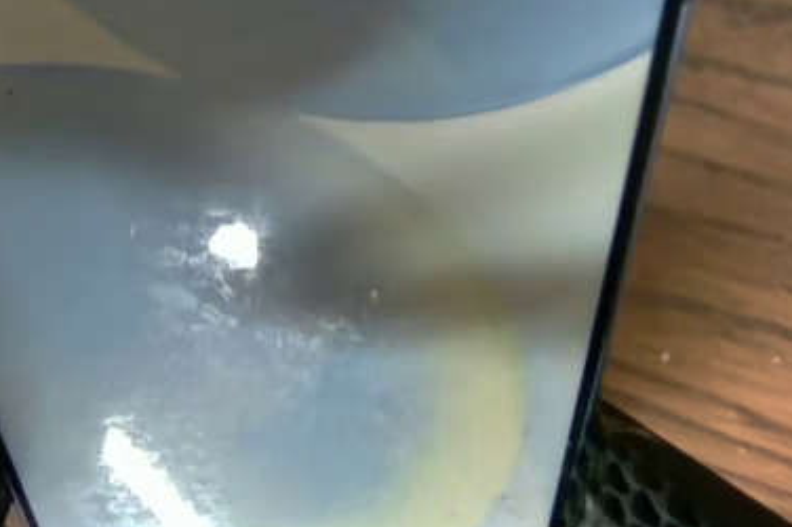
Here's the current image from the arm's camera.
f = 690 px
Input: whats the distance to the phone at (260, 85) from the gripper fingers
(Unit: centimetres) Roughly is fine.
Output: 5 centimetres.
